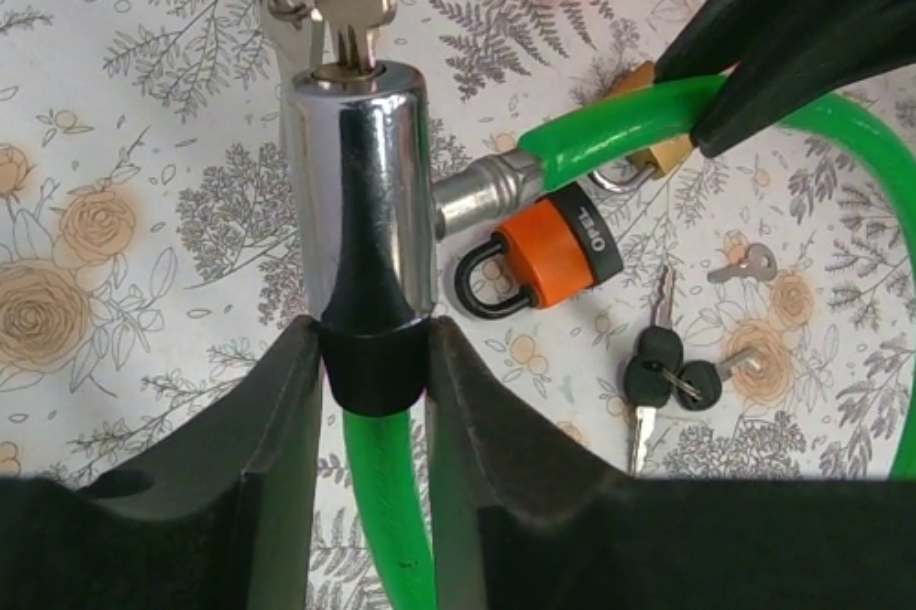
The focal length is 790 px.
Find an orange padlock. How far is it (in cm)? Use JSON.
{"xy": [554, 240], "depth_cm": 33.7}
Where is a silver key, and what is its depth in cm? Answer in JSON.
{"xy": [759, 266], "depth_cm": 39.8}
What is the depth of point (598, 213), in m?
0.345
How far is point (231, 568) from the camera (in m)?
0.058
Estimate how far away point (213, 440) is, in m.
0.087
